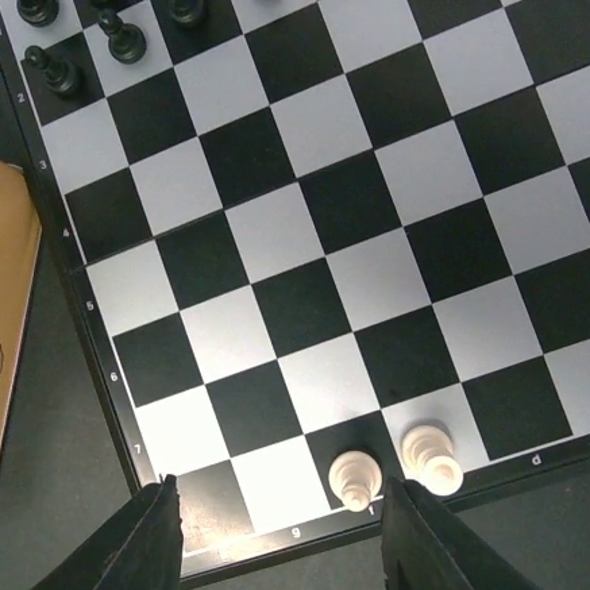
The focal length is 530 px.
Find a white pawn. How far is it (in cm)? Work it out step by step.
Pixel: (354, 475)
Edge pixels: (335, 459), (374, 497)
Apparent size = sqrt((374 - 335)^2 + (497 - 459)^2) = 54 px
Real size: about 2.0 cm
Depth = focal length * real size / apparent size = 530 * 2.0 / 54 = 19.6 cm
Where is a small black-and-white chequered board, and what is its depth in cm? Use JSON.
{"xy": [350, 222], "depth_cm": 20.6}
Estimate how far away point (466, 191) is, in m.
0.199
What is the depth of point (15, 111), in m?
0.229
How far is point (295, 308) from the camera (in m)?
0.209
